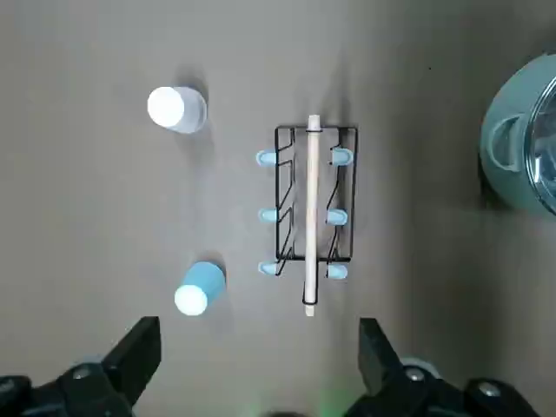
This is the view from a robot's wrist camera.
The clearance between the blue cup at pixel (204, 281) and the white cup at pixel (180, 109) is 22.6 centimeters.
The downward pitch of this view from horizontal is 77 deg.
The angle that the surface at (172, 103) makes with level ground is 4 deg.
